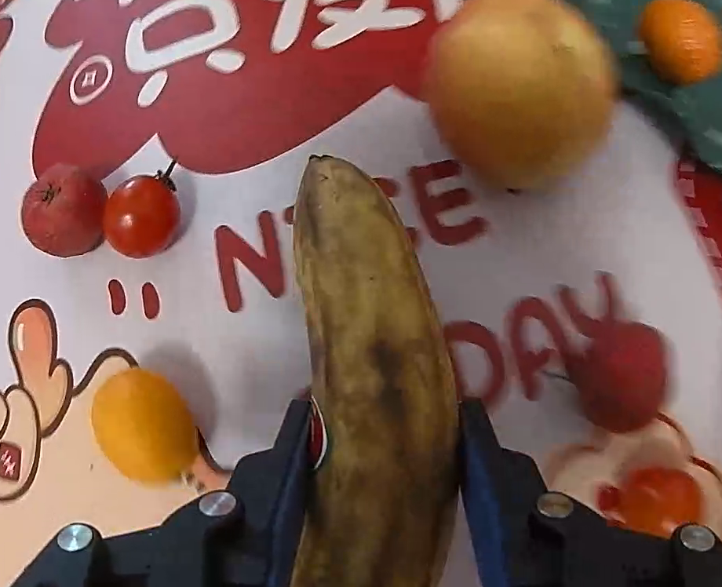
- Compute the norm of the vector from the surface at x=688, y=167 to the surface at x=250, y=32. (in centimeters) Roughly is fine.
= 20
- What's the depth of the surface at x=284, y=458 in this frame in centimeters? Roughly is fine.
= 10
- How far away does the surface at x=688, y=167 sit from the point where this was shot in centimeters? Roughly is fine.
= 16
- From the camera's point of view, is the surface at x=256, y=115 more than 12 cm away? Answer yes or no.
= Yes
